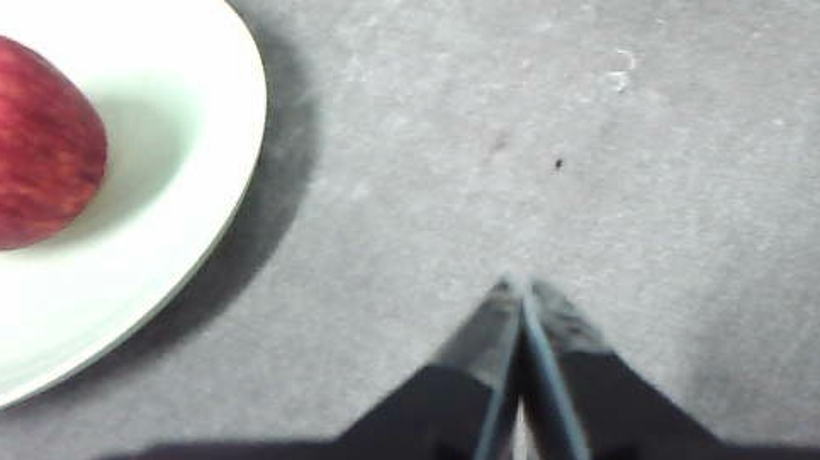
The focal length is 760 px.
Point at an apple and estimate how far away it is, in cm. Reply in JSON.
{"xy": [36, 148], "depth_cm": 24.6}
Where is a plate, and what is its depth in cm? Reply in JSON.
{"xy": [163, 56], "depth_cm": 33.1}
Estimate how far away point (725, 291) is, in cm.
25.5
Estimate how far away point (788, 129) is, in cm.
28.9
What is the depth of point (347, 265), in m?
0.270
